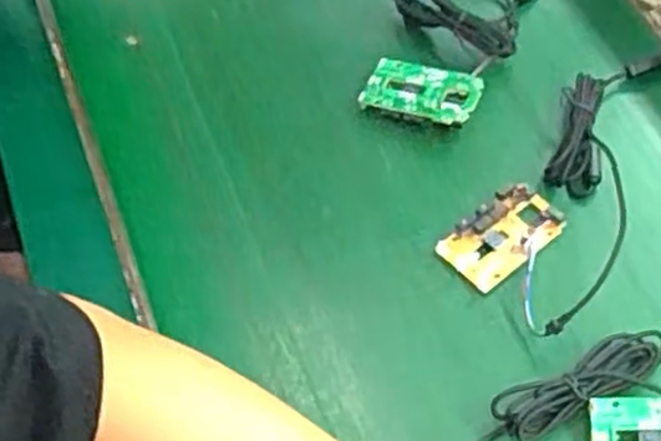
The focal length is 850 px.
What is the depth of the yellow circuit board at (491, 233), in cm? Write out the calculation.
Opposite edges: (455, 275), (546, 199)
Real size ~ 7.4 cm
Apparent size = sqrt((546 - 455)**2 + (275 - 199)**2) = 119 px
Depth = focal length * real size / apparent size = 850 * 7.4 / 119 = 52.9 cm
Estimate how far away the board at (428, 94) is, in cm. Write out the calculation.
Opposite edges: (364, 85), (478, 105)
Real size ~ 7.8 cm
Apparent size = sqrt((478 - 364)**2 + (105 - 85)**2) = 116 px
Depth = focal length * real size / apparent size = 850 * 7.8 / 116 = 57.2 cm
